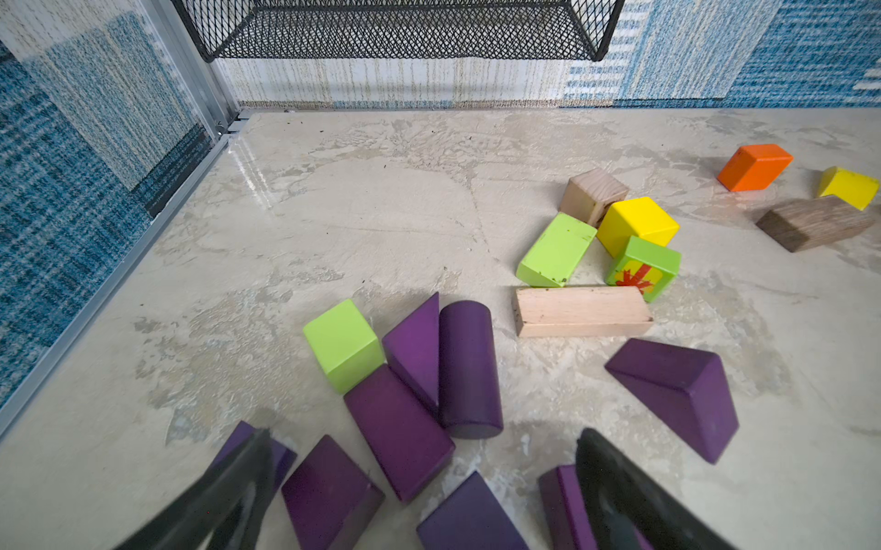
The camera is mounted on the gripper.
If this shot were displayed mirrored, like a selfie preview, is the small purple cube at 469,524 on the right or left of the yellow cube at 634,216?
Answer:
Right
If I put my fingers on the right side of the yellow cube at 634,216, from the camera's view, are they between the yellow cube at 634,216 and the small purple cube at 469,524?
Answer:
No
